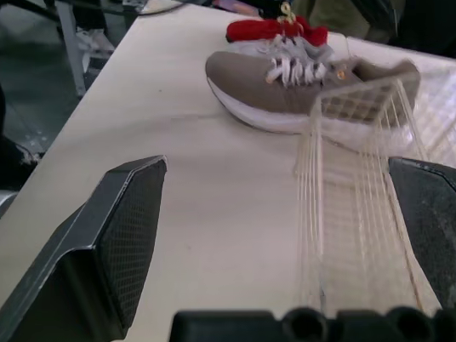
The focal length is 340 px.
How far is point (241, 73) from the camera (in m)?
0.399
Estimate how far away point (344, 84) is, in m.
0.375
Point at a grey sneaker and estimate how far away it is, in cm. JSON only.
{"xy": [297, 48], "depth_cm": 44.5}
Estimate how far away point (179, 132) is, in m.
0.381
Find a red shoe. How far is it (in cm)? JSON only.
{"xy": [242, 31], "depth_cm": 49.6}
